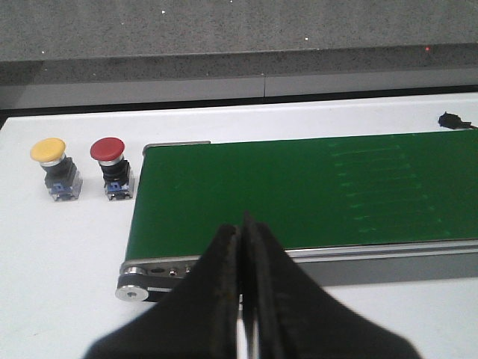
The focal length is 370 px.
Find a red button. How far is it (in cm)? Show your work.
Location: (107, 149)
Edges: (90, 149), (123, 149)
Size in the image = 123 - 90 = 33 px
Physical size: about 3.7 cm
Depth = focal length * physical size / size in the image = 370 * 3.7 / 33 = 41.5 cm
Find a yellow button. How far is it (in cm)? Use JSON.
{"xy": [48, 149], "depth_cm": 42.3}
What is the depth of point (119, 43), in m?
0.556
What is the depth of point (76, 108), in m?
0.595
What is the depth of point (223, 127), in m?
0.563
